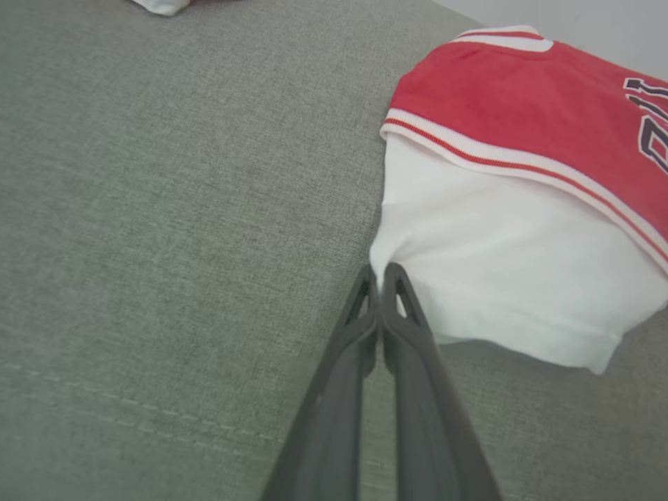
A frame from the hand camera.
Measured from the camera, the farther of pixel <660, 319> and pixel <180, 348> is pixel <660, 319>.
From where the picture was taken, the white sleeve located at <507, 264> is about 14 centimetres away.
In the real scene, the white sleeve located at <507, 264> and pixel <618, 140> are separated by 12 centimetres, point to point.
Measured from the camera, pixel <618, 140> is 18 centimetres away.
